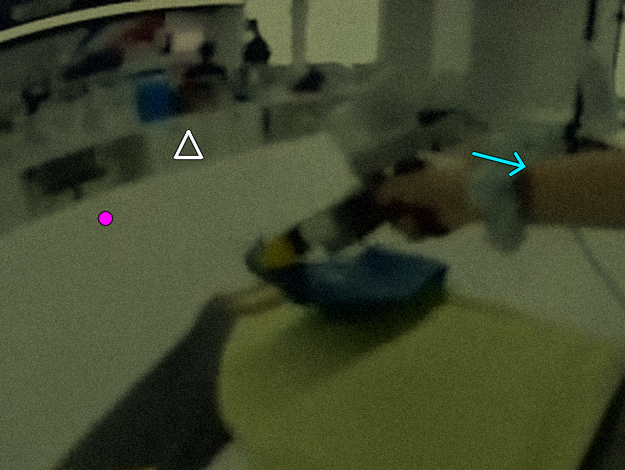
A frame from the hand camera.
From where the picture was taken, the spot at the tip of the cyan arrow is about 29.4 cm away.
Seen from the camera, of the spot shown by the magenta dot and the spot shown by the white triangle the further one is the spot shown by the white triangle.
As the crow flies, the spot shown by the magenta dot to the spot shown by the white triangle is 172.1 cm.
